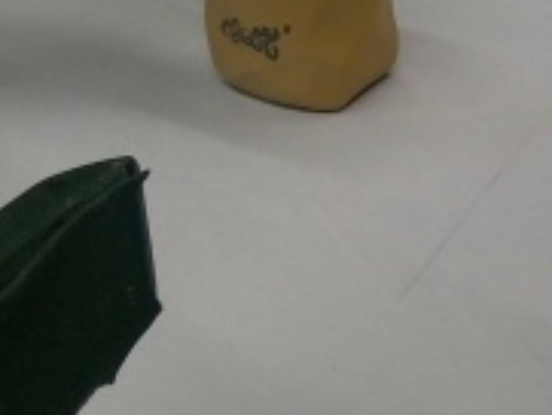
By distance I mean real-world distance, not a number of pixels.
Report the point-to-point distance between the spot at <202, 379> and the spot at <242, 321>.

Taking depth into account, the spot at <202, 379> and the spot at <242, 321> are 2.0 cm apart.

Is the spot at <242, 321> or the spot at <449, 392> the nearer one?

Of the two, the spot at <242, 321> and the spot at <449, 392>, the one nearest the camera is the spot at <449, 392>.

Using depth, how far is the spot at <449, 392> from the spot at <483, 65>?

The distance of the spot at <449, 392> from the spot at <483, 65> is about 18.4 cm.

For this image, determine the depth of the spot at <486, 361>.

The depth of the spot at <486, 361> is 17.0 cm.

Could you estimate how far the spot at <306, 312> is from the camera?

The distance between the lens and the spot at <306, 312> is 19.5 cm.

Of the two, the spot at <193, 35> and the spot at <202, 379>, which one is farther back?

Ranking the spot at <193, 35> and the spot at <202, 379> by depth, the farther comes out as the spot at <193, 35>.

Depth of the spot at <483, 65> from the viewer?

The camera is separated from the spot at <483, 65> by 29.9 cm.

